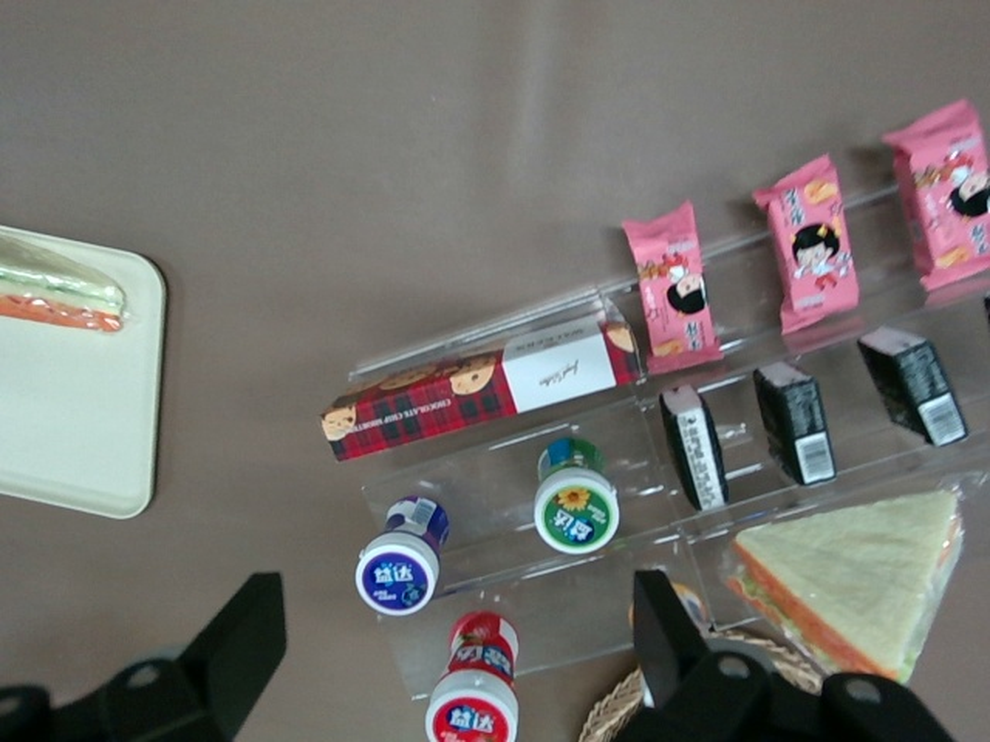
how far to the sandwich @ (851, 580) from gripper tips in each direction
right: 207mm; down: 88mm; forward: 171mm
